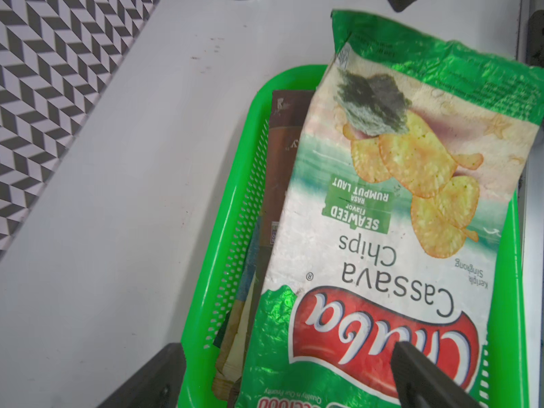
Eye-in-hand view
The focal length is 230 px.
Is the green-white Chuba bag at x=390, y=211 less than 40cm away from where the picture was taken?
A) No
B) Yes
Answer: B) Yes
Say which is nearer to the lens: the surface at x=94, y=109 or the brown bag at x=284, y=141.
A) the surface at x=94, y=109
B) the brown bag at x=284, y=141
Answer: B) the brown bag at x=284, y=141
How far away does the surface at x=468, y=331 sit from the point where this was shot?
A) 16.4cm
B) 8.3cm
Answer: A) 16.4cm
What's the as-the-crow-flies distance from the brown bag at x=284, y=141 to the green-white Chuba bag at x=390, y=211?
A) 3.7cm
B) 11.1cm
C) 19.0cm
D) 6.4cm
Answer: B) 11.1cm
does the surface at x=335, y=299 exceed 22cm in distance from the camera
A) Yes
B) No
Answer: B) No
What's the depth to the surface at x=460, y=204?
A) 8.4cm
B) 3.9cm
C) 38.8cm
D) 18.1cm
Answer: D) 18.1cm
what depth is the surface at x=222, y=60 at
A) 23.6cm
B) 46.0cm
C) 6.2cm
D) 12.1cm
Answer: B) 46.0cm
